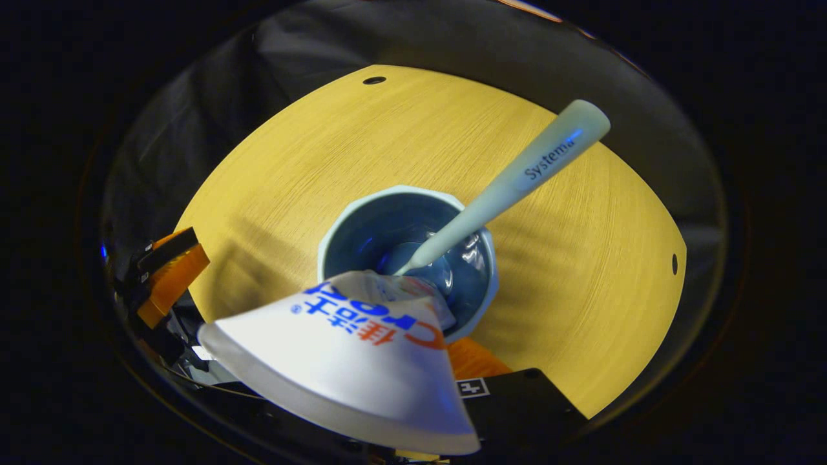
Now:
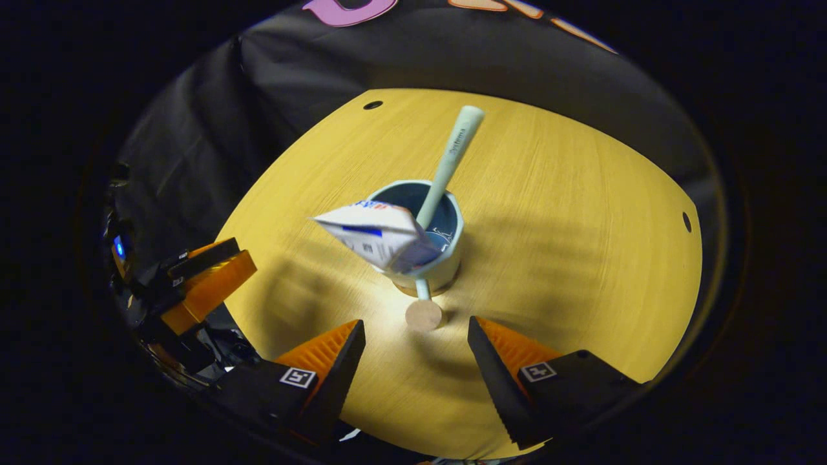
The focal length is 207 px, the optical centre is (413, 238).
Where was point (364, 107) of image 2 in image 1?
[364, 81]
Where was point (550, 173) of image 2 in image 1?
[559, 192]
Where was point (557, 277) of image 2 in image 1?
[545, 311]
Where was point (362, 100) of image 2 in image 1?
[364, 74]
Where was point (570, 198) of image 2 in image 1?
[575, 225]
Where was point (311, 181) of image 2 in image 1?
[287, 160]
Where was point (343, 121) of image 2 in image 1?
[338, 94]
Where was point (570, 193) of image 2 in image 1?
[576, 219]
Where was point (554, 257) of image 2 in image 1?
[546, 289]
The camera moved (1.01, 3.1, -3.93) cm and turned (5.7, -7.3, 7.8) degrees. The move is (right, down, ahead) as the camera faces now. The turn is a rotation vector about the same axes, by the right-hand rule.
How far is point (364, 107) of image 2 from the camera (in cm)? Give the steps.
Same point in image 1: (364, 81)
Lens distortion: too large to triangulate
Estimated depth ≈ 41.0 cm
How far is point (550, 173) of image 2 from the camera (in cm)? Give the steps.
Same point in image 1: (559, 192)
Lens distortion: too large to triangulate
Estimated depth ≈ 22.9 cm
